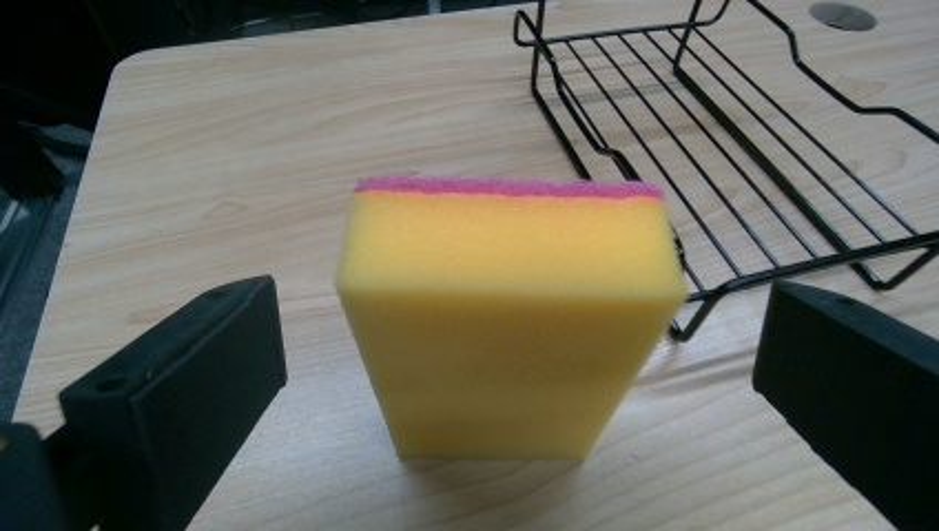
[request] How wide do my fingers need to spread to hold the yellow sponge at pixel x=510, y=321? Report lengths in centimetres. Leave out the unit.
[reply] 6.9
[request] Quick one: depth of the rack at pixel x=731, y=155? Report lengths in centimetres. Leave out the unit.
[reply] 28.1
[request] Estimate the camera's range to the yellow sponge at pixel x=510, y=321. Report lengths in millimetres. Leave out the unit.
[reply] 103
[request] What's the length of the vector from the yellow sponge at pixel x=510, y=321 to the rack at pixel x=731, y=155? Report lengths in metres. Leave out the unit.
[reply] 0.243
